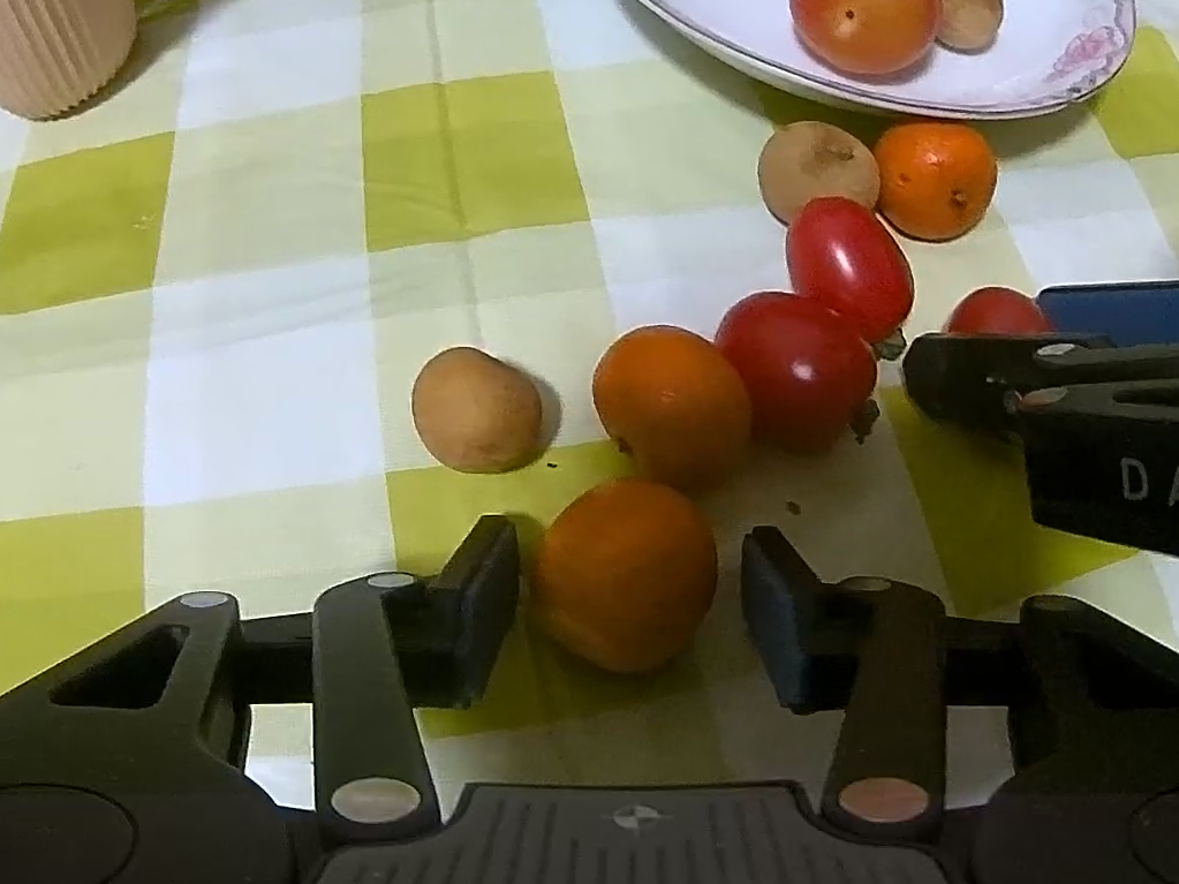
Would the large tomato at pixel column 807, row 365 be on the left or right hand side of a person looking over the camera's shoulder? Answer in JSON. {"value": "right"}
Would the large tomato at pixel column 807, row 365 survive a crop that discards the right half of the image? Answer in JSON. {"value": "no"}
